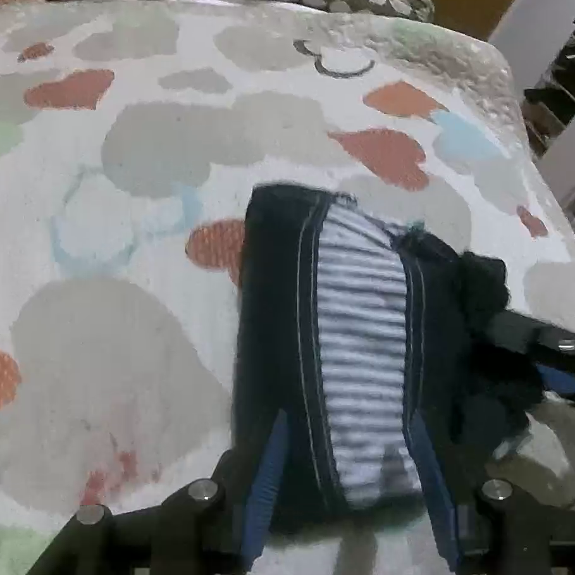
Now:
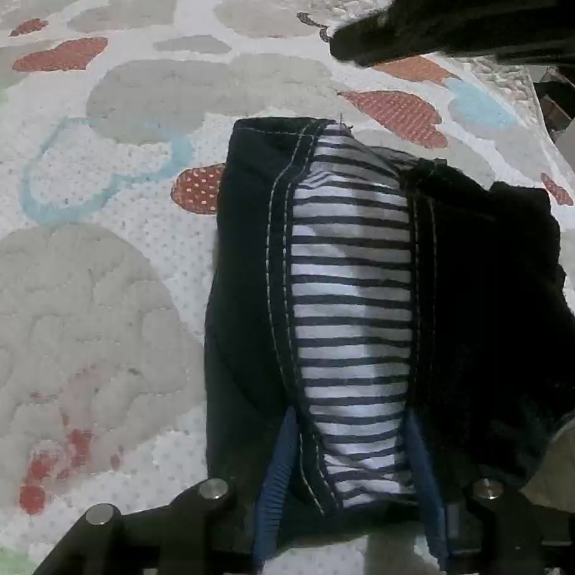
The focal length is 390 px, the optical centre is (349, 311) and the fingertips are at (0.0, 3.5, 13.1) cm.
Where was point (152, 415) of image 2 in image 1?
[183, 438]
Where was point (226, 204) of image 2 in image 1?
[247, 268]
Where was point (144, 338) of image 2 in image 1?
[172, 377]
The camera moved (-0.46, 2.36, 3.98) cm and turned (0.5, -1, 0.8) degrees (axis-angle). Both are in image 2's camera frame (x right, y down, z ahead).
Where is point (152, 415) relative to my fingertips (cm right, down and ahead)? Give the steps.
Match in image 1: (183, 438)
Lens distortion: large, but it mostly cancels out here
Without the rotation = (183, 438) rotated by (-0.5, 1, -0.8) degrees = (192, 443)
Parallax in x = 192 - 152 = 40 px
Pixels from centre = 192 - 349 = -157 px
Depth = (focal length * move right - pixels from centre * move ahead) / parallax = (390 * (-0.46) - (-157) * 3.98) / 40 = (-179.4 - (-624.86)) / 40 = 445.46 / 40 = 11.1 cm
Right of the camera: about -6.3 cm
Down from the camera: about 3.4 cm
Offset = (right, down, depth) - fingertips = (-6.3, 3.4, 11.1) - (0.0, 3.5, 13.1) = (-6.3, -0.1, -2.0) cm
Between the fingers? no
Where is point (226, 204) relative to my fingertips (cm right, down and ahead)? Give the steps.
Match in image 1: (247, 268)
Lens distortion: too large to triangulate
Depth by eye: about 13.4 cm
Right of the camera: about -4.5 cm
Down from the camera: about -3.9 cm
Offset = (right, down, depth) - fingertips = (-4.5, -3.9, 13.4) - (0.0, 3.5, 13.1) = (-4.5, -7.4, 0.3) cm
Between the fingers? no
